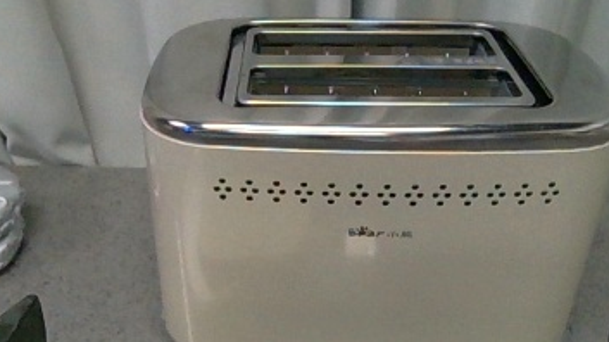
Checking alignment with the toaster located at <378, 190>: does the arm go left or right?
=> right
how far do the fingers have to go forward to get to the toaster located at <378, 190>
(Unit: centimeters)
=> 20.6 centimetres
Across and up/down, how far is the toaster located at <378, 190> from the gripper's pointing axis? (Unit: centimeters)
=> right: 5.0 centimetres, down: 11.0 centimetres
